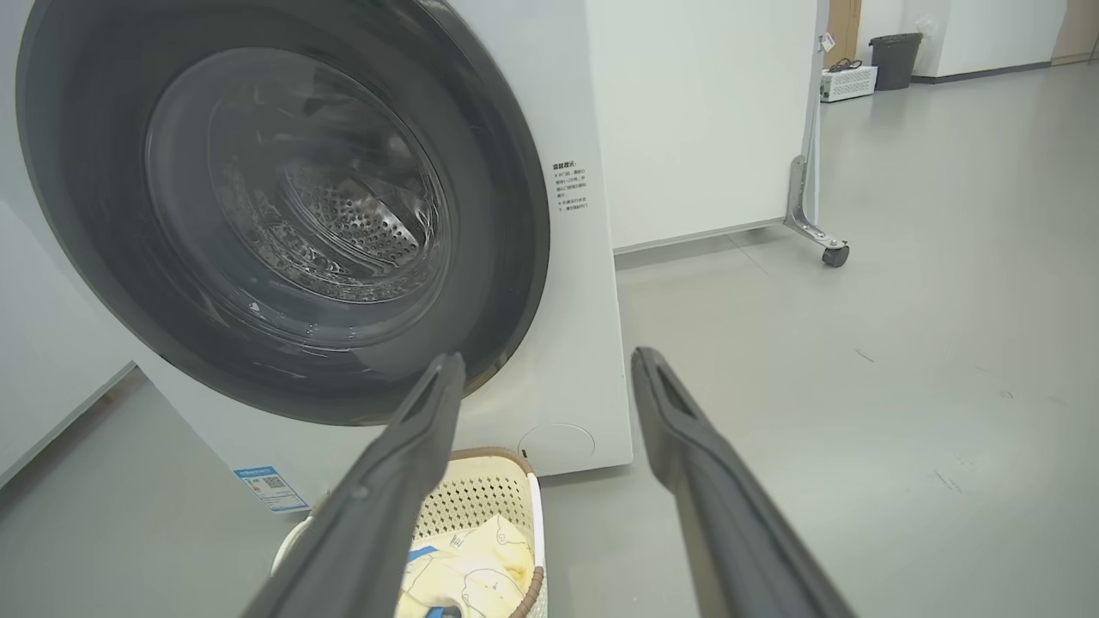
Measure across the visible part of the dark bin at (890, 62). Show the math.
Real size ≈ 26.4 cm
Edges: (871, 64), (914, 60)
Apparent size = √((914 - 871)² + (64 - 60)²) = 43 px
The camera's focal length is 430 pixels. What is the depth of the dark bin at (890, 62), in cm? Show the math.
Distance = focal length · real size / apparent size = 430 · 26.4 / 43 = 264.0 cm
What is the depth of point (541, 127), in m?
0.375
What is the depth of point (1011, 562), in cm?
44.8
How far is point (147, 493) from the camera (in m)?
0.792
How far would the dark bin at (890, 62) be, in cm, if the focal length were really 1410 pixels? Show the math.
Distance = focal length · real size / apparent size = 1410 · 26.4 / 43 = 865.7 cm
